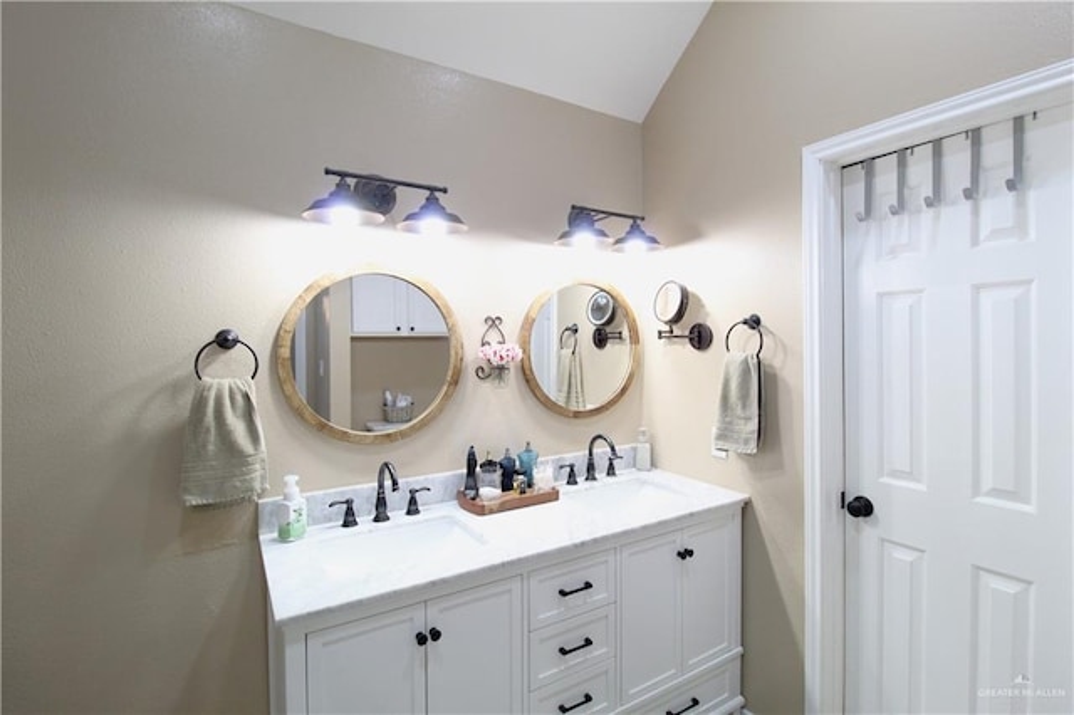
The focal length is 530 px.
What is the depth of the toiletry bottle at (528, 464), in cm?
213.7
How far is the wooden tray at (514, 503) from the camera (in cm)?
199.2
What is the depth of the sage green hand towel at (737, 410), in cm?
202.1
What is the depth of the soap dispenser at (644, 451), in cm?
249.7
